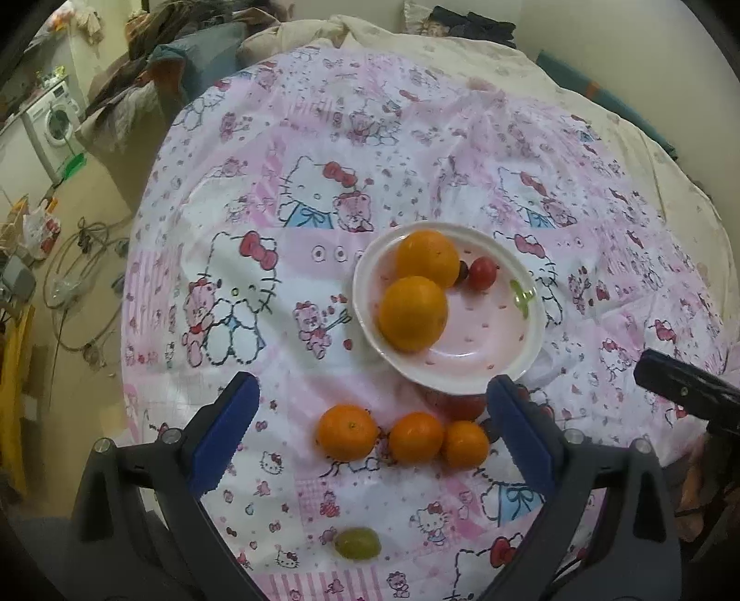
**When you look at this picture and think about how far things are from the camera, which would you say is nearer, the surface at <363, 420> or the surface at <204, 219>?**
the surface at <363, 420>

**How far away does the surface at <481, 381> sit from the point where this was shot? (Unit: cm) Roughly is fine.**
22 centimetres

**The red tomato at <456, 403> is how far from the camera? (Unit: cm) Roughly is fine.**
22 centimetres

